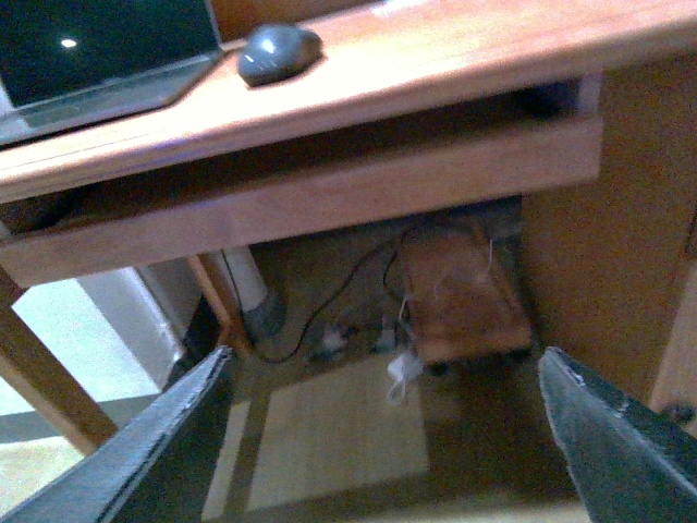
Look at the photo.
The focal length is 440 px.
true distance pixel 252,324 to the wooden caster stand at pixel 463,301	56.1 centimetres
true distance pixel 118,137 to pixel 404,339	86.9 centimetres
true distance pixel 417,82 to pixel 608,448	25.8 centimetres
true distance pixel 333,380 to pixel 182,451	100.7 centimetres
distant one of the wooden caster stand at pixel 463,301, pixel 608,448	the wooden caster stand at pixel 463,301
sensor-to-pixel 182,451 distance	7.4 centimetres
